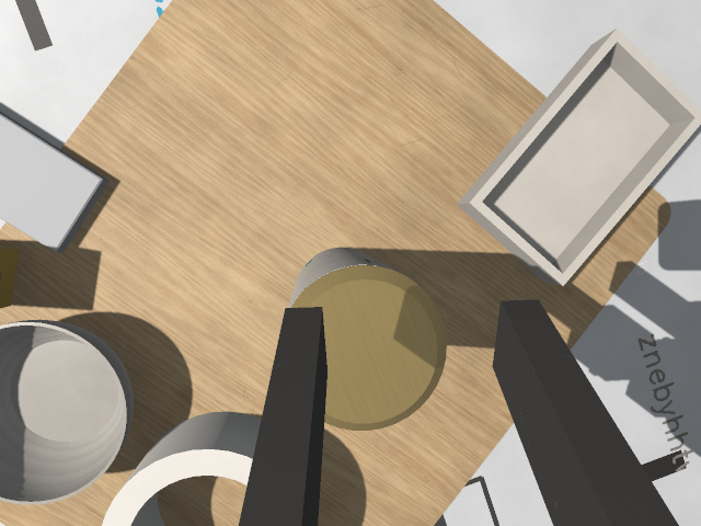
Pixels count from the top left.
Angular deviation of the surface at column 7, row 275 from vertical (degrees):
0
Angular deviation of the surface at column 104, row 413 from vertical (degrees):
89
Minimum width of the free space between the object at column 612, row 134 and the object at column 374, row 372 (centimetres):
6
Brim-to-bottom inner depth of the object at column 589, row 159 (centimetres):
2
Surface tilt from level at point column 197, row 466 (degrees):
0
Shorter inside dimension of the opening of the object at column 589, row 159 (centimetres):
6
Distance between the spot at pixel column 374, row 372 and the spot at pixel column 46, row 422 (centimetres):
22
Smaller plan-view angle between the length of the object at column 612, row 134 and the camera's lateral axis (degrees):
50
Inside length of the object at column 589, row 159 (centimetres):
11
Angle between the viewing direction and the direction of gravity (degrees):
6
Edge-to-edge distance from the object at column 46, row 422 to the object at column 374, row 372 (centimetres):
9
